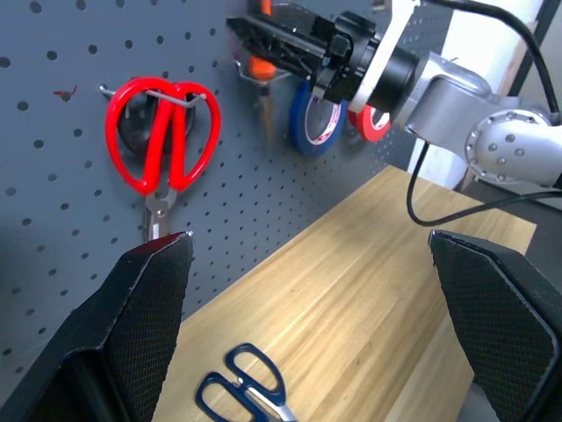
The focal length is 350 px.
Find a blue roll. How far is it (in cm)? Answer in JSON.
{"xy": [311, 110], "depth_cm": 39.1}
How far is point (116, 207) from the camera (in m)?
0.270
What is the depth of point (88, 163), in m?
0.240
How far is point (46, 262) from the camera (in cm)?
25.2
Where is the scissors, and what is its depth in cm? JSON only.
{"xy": [172, 94], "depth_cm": 22.7}
